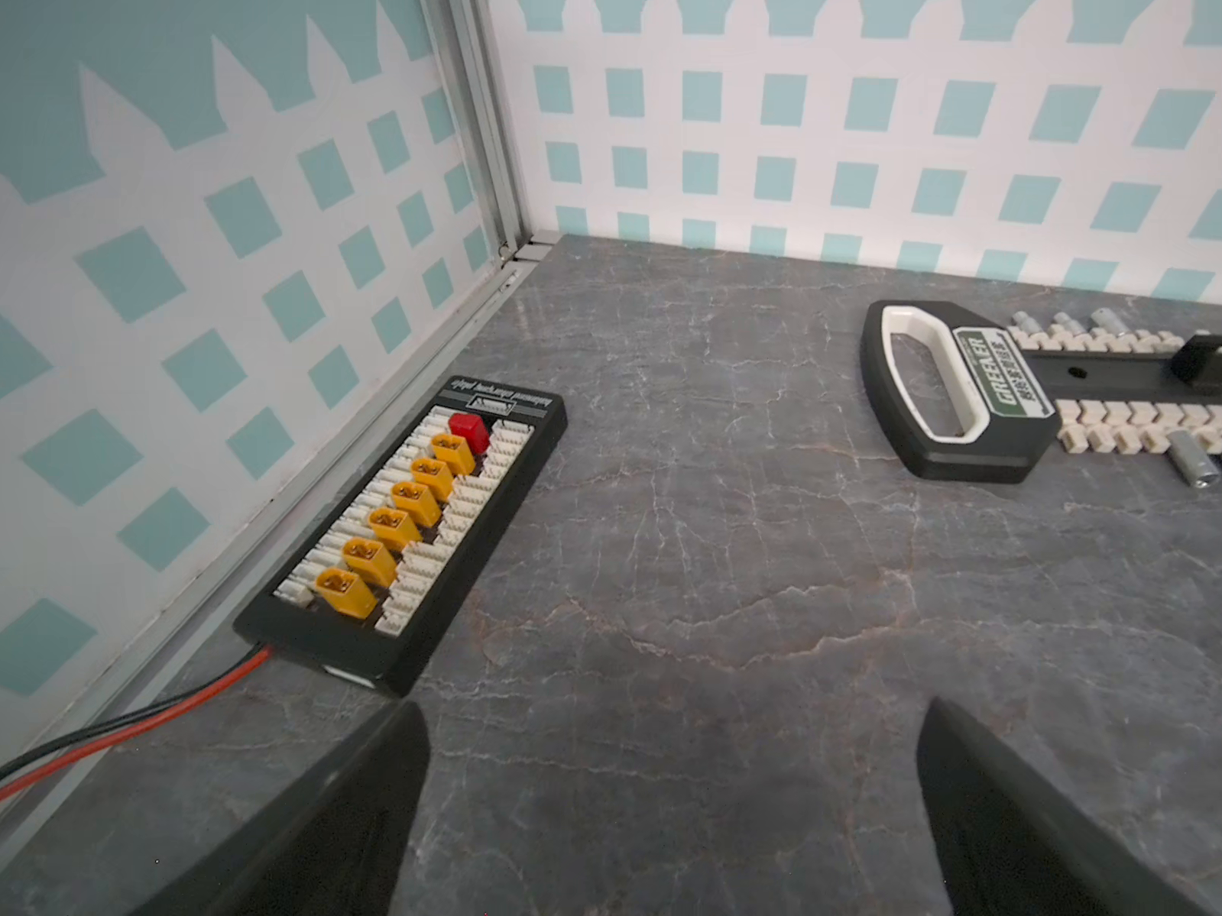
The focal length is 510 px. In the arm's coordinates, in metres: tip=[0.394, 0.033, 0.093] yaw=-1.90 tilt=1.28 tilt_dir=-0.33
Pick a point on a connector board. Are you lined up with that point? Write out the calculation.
Connector board: pixel (409, 523)
Where the gripper would land if it went straight down: (668, 844)
Error right in the picture ≈ -0.106 m
Error up in the picture ≈ 0.096 m
Picture right, in the arm's axes = (cos(yaw), sin(yaw)) = (cos(-1.90), sin(-1.90)) = (-0.323, -0.946)
Picture up, in the arm's axes = (-sin(yaw), cos(yaw)) = (0.946, -0.323)
Move = error right × picture right + error up × picture up = -0.106 × (-0.323, -0.946) + 0.096 × (0.946, -0.323) = (0.125, 0.069) m
Target = tip + move = (0.394, 0.033) + (0.125, 0.069) = (0.519, 0.102) m
Distance to move = √(0.125² + 0.069²) = 0.143 m
Lined up (within 0.02 m)? 0.143 ≥ 0.02, so no
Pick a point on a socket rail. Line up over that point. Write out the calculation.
Socket rail: pixel (1038, 405)
Where the gripper would land if it went straight down: (668, 844)
Error right in the picture ≈ 0.184 m
Error up in the picture ≈ 0.162 m
Picture right, in the arm's axes = (cos(yaw), sin(yaw)) = (cos(-1.90), sin(-1.90)) = (-0.323, -0.946)
Picture up, in the arm's axes = (-sin(yaw), cos(yaw)) = (0.946, -0.323)
Move = error right × picture right + error up × picture up = 0.184 × (-0.323, -0.946) + 0.162 × (0.946, -0.323) = (0.094, -0.226) m
Target = tip + move = (0.394, 0.033) + (0.094, -0.226) = (0.488, -0.193) m
Distance to move = √(0.094² + (-0.226)²) = 0.245 m
Lined up before the move (within 0.02 m)? 0.245 ≥ 0.02, so no
